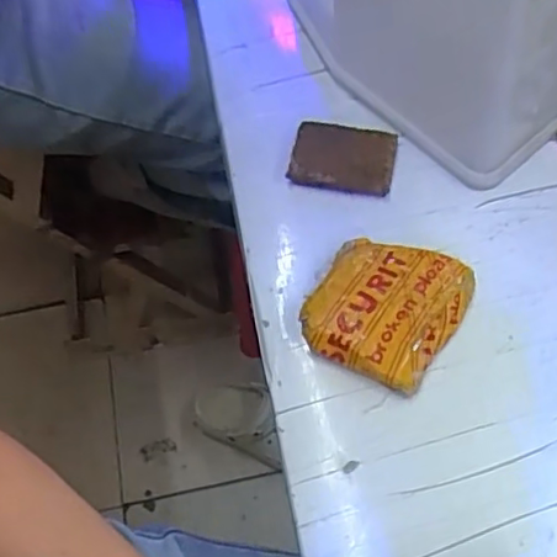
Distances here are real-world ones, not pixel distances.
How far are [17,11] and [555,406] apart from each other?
58.1cm

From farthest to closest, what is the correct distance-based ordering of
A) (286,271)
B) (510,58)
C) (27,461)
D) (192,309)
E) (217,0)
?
(192,309) > (217,0) > (286,271) > (510,58) > (27,461)

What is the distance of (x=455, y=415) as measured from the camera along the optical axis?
1.396 ft

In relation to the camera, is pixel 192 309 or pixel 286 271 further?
pixel 192 309

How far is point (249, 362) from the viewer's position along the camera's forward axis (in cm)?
130.3

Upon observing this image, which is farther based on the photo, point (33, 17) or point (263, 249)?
point (33, 17)

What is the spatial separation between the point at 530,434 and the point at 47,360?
110.1cm

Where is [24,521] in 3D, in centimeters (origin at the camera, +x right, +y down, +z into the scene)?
(-10.8, 10.5, 31.9)

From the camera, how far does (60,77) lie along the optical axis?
0.723 metres

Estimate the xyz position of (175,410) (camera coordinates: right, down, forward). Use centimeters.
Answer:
(-17.4, 23.4, 128.2)

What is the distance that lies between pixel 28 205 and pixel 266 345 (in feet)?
2.095

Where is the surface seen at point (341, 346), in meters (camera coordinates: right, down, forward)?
(0.039, 0.042, 0.438)

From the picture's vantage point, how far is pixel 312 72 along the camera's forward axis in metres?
0.571

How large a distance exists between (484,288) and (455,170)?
88 millimetres

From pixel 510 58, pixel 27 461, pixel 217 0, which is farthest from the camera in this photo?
pixel 217 0

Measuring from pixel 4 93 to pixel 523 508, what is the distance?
585 mm

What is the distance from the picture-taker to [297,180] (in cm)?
51.4

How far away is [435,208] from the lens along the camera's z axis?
493mm

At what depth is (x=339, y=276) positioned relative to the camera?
17.97 inches

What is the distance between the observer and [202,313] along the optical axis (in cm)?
134.9

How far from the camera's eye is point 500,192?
0.495m

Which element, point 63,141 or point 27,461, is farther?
point 63,141

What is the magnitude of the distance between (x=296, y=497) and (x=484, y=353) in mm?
147
